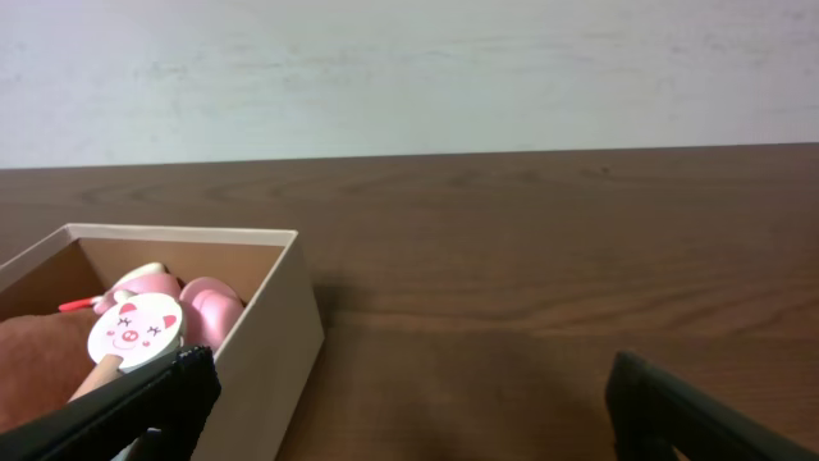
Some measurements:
[request] Is the box seen at (67, 269) to the gripper's left or to its right?
A) left
B) right
[reply] A) left
[request] how far do I still have to push forward to be even with the box seen at (67, 269)
A) 18.4 cm
B) 4.9 cm
C) 9.5 cm
D) 35.8 cm
[reply] A) 18.4 cm
